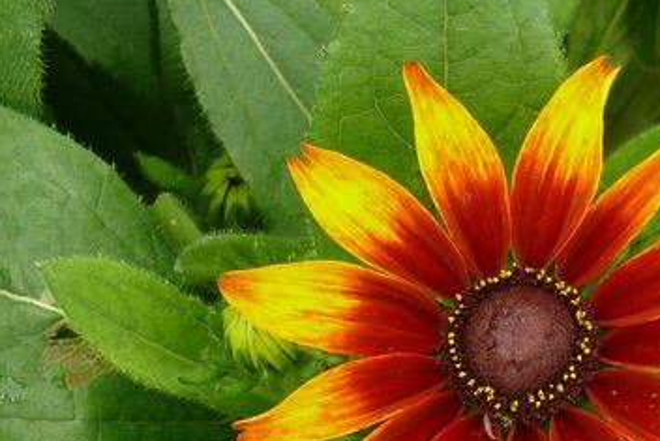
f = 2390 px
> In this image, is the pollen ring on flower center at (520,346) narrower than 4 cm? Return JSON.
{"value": true}
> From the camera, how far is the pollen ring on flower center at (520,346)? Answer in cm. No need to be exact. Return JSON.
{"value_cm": 36}
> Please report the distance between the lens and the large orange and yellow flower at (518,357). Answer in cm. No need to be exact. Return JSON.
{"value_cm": 36}
